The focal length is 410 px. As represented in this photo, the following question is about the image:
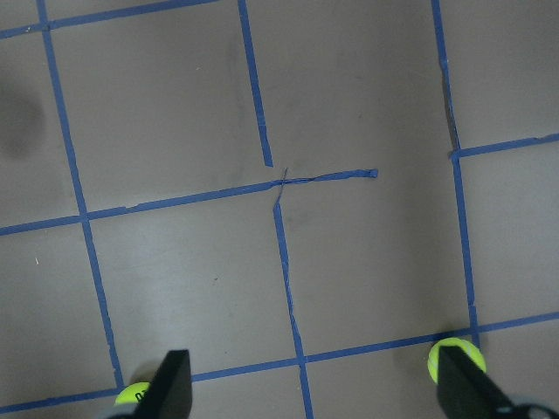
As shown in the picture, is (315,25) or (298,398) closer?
(315,25)

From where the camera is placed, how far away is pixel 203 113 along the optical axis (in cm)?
51.0

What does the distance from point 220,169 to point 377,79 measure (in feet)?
0.751

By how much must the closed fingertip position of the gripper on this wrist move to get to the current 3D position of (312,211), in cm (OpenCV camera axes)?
(2.9, -5.7, 36.7)

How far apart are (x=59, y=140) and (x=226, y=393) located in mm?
396

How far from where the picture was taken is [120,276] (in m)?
0.530

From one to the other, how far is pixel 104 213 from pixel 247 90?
0.792ft

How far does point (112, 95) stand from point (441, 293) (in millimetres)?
498

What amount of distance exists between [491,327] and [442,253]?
0.126 meters

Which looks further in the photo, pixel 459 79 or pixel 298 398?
pixel 298 398

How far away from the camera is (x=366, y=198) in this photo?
52.8cm

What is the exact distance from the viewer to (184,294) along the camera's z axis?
0.536m

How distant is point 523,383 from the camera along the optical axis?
0.562 m

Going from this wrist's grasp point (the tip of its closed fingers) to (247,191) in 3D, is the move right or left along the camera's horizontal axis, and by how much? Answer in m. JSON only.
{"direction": "left", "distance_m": 0.055}

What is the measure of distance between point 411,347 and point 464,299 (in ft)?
0.315

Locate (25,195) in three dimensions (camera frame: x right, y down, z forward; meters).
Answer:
(-0.325, -0.020, 0.515)

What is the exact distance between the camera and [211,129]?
51.2 cm

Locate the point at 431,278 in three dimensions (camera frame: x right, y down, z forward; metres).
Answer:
(0.202, 0.090, 0.542)

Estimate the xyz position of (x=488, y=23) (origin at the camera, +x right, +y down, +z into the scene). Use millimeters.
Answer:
(261, -236, 506)

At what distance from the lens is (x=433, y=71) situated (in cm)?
51.2

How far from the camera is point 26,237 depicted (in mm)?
521

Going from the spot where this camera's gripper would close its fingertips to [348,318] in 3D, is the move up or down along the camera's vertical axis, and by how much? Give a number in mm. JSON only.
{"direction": "down", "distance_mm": 86}

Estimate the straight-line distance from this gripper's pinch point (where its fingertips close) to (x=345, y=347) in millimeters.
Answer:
416

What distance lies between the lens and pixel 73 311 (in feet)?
1.750

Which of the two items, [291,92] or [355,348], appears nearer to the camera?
[291,92]
